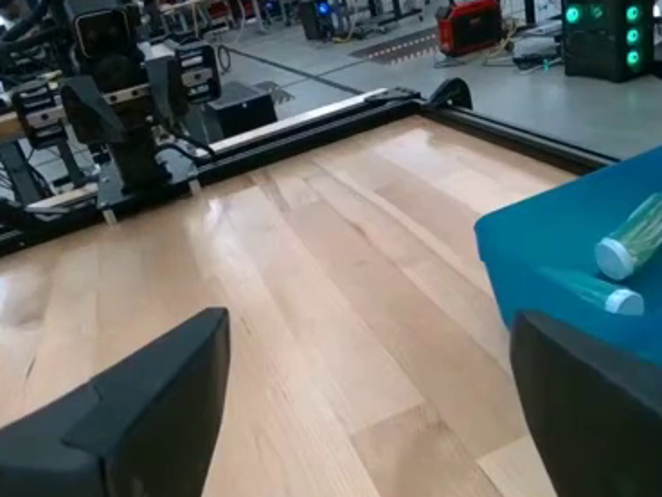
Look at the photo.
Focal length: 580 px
- how far is it the surface at (481,15) to the surface at (517,2)
Answer in a sentence.
- I get 406mm.
- Check whether the surface at (508,317) lies at a greater depth than the surface at (211,53).
- no
- I wonder if the surface at (481,15) is further away from the camera than the surface at (54,436).
- yes
